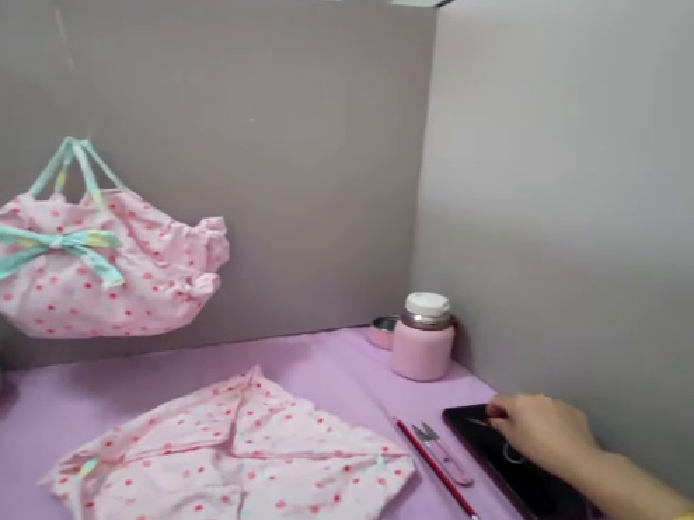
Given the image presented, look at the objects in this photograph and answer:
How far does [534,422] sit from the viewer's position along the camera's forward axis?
0.400 metres

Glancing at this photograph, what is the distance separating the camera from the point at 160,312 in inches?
18.02

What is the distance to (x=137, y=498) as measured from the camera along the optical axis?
362mm

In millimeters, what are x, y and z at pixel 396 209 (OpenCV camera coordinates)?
(72, -102, 686)

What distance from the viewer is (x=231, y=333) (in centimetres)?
67.4

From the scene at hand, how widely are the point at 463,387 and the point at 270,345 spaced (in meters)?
0.296

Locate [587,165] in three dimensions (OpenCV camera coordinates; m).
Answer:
(0.274, -0.144, 0.536)

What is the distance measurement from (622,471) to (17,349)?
70.4 centimetres

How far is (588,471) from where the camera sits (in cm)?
34.6

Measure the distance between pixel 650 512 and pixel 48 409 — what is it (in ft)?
2.012

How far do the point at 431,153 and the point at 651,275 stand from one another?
34.1cm

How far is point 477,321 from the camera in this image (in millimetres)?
626

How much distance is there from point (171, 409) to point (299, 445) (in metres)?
0.170

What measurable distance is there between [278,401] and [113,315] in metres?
0.237

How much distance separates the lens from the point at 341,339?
70.6cm

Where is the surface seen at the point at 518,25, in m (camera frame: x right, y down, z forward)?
(0.189, -0.349, 0.524)

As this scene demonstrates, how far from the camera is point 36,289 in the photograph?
41.8 centimetres

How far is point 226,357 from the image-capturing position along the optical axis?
646 mm
